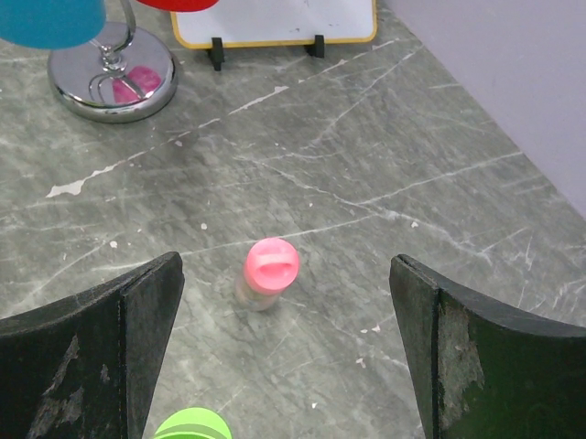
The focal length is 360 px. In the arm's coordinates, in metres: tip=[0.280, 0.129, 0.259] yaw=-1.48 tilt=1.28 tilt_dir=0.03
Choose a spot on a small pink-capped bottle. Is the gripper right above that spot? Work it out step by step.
Small pink-capped bottle: pixel (271, 265)
Where the gripper would land: (244, 323)
Gap right in the picture ≈ 0.008 m
Gap up in the picture ≈ 0.029 m
Picture right, in the arm's axes = (cos(yaw), sin(yaw)) = (cos(-1.48), sin(-1.48)) = (0.091, -0.996)
Picture up, in the arm's axes = (-sin(yaw), cos(yaw)) = (0.996, 0.091)
Move = gap right * picture right + gap up * picture up = 0.008 * (0.091, -0.996) + 0.029 * (0.996, 0.091) = (0.030, -0.005) m
New position = tip + move = (0.280, 0.129) + (0.030, -0.005) = (0.310, 0.124) m
Length of the move = sqrt(0.030^2 + (-0.005)^2) = 0.030 m
Lined up (within 0.02 m)? 0.030 >= 0.02, so no
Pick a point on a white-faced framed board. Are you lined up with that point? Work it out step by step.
White-faced framed board: pixel (244, 23)
Where the gripper would land: (244, 323)
Gap right in the picture ≈ -0.028 m
Gap up in the picture ≈ 0.383 m
Picture right, in the arm's axes = (cos(yaw), sin(yaw)) = (cos(-1.48), sin(-1.48)) = (0.091, -0.996)
Picture up, in the arm's axes = (-sin(yaw), cos(yaw)) = (0.996, 0.091)
Move = gap right * picture right + gap up * picture up = -0.028 * (0.091, -0.996) + 0.383 * (0.996, 0.091) = (0.379, 0.063) m
New position = tip + move = (0.280, 0.129) + (0.379, 0.063) = (0.659, 0.192) m
Length of the move = sqrt(0.379^2 + 0.063^2) = 0.384 m
Lined up (within 0.02 m)? 0.384 >= 0.02, so no
